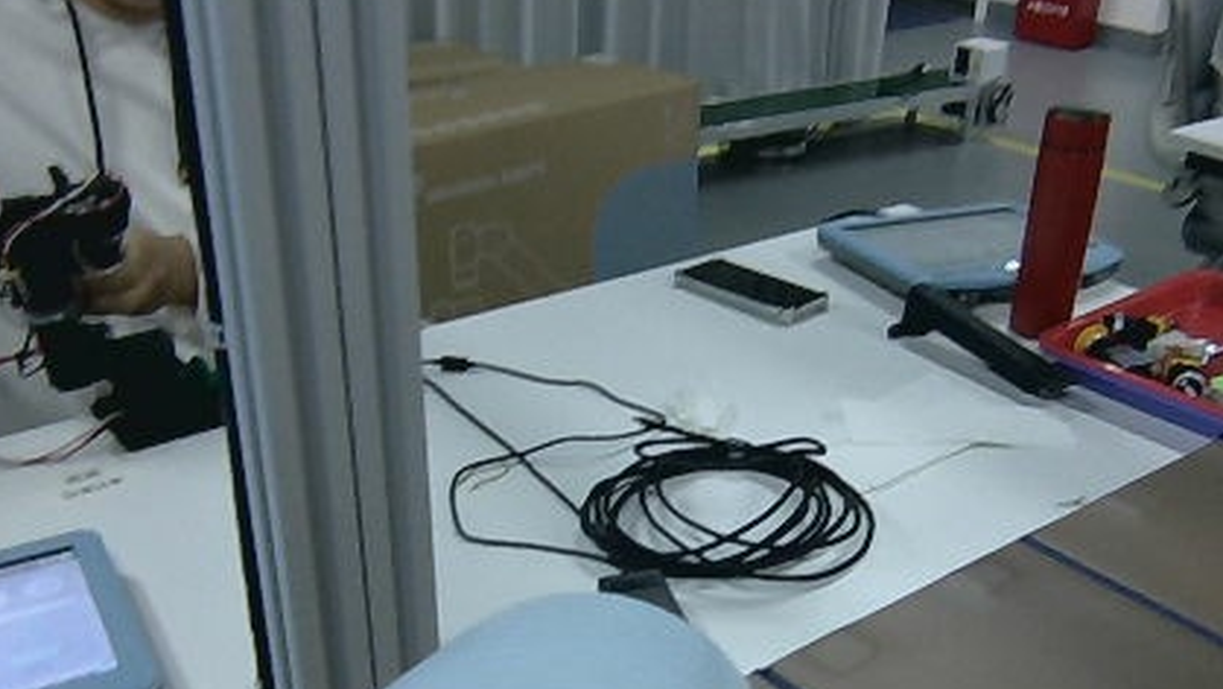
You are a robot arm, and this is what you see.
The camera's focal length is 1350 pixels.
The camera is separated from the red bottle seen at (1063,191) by 131 centimetres.
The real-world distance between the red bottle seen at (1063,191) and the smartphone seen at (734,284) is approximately 35 centimetres.
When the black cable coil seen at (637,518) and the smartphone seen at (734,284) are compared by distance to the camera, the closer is the black cable coil.
